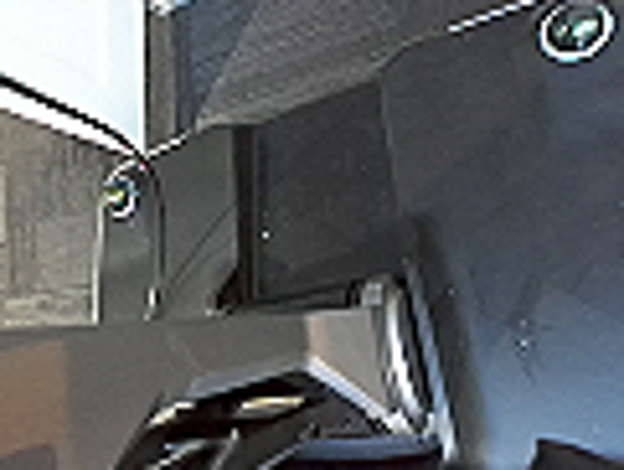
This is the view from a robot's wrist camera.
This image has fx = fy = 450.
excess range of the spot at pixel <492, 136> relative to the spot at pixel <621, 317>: 0.073 meters
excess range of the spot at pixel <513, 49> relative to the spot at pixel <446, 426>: 0.071 meters
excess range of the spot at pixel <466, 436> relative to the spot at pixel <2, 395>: 0.246 meters
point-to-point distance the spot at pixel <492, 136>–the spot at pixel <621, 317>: 0.180 meters
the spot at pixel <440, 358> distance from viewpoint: 0.382 meters
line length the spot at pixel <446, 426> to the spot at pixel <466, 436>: 0.028 meters
